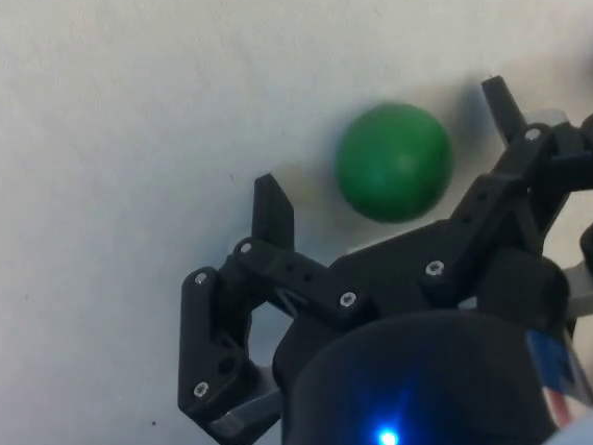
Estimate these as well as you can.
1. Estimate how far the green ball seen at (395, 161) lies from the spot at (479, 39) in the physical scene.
~6 cm
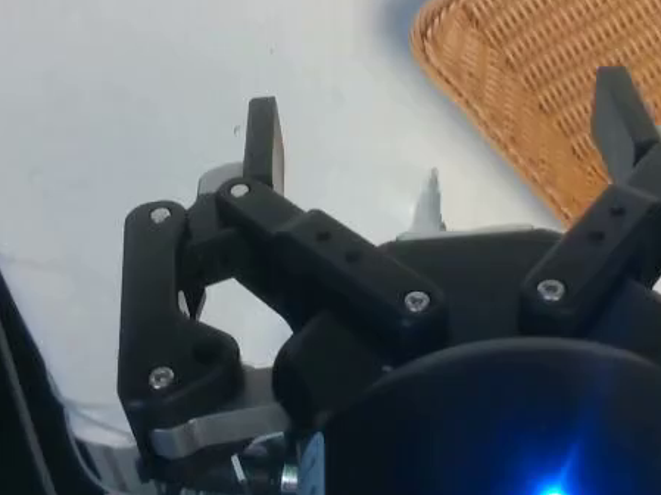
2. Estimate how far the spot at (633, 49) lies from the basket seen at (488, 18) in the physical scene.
~10 cm
